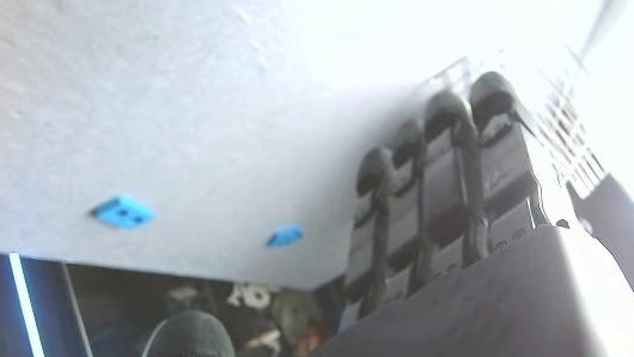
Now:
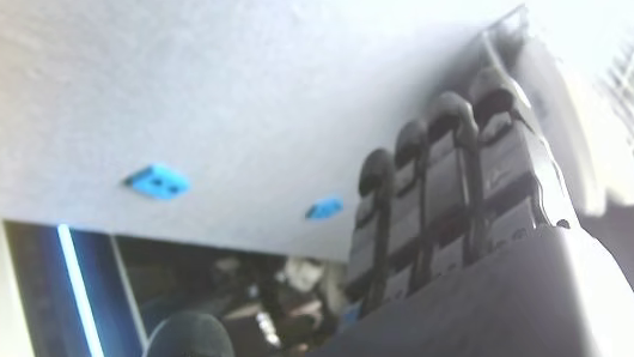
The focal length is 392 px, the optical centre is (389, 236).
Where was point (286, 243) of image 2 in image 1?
[245, 271]
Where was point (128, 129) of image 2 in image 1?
[99, 164]
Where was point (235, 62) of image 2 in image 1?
[204, 106]
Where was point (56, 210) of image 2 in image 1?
[19, 239]
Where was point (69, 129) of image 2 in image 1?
[43, 164]
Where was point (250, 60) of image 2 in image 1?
[219, 104]
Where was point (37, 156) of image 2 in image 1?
[8, 188]
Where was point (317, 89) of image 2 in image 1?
[280, 128]
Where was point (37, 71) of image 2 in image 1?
[19, 112]
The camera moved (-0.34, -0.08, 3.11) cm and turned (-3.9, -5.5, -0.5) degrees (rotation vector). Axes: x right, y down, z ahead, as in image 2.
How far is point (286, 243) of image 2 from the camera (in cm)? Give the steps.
In image 1: (245, 271)
Lens distortion: small
Corrected for the turn = (245, 271) rotated by (3.9, 5.5, 0.5) degrees = (287, 243)
Parallax in x = 287 - 286 = 1 px, too small to triangulate
Estimated depth ≈ 64.6 cm
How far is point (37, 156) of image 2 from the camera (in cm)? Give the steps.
In image 1: (8, 188)
Lens distortion: too large to triangulate
Estimated depth ≈ 25.4 cm
